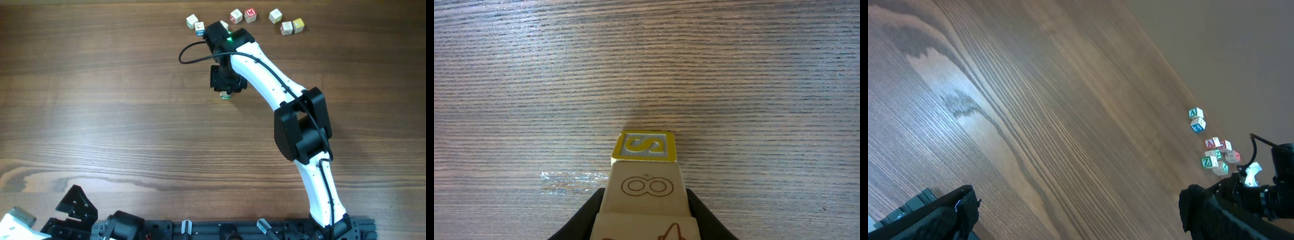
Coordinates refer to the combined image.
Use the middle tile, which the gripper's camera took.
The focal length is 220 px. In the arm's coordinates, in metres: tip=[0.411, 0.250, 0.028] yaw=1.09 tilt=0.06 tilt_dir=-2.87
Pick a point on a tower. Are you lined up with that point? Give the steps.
Tower: at (646, 190)
Spot straight below the gripper: (647, 153)
Gap right in the picture ≈ 0.001 m
Gap up in the picture ≈ 0.014 m, ignoring height (the point only appears below the landing spot because of the viewpoint)
Picture right, in the arm's axes = (cos(yaw), sin(yaw)) = (cos(1.09), sin(1.09)) = (0.462, 0.887)
Picture up, in the arm's axes = (-sin(yaw), cos(yaw)) = (-0.887, 0.462)
Move = gap right × picture right + gap up × picture up = 0.001 × (0.462, 0.887) + 0.014 × (-0.887, 0.462) = (-0.012, 0.007) m
Target = tip + move = (0.411, 0.250) + (-0.012, 0.007) = (0.399, 0.257) m
Length of the move = √((-0.012)² + 0.007²) = 0.014 m
Lined up (within 0.02 m)? 0.014 < 0.02, so yes
